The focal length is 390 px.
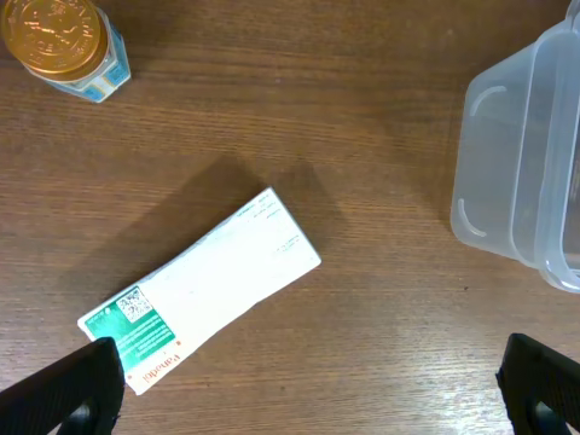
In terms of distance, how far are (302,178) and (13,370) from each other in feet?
0.641

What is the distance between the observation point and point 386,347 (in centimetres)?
25.5

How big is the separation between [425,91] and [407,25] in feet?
0.139

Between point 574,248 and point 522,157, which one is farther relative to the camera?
point 574,248

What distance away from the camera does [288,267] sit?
212 mm

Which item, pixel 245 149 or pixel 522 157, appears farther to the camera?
pixel 245 149

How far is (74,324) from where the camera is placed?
22.9 centimetres

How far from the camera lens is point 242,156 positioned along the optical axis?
0.235m

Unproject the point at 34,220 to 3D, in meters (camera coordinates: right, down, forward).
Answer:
(-0.140, 0.002, 0.223)

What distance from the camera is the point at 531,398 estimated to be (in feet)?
0.261

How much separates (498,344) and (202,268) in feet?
0.693

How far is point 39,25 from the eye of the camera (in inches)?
6.67

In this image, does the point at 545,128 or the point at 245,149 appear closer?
the point at 545,128

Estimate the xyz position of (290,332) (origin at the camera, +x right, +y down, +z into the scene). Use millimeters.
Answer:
(1, 72, 246)

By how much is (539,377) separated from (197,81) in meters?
0.216

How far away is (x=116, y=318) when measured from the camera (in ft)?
0.663

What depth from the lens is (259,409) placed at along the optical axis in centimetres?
24.6

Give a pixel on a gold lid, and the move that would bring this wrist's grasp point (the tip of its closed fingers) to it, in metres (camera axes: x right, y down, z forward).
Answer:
(58, 42), offset (-0.103, -0.108, 0.076)
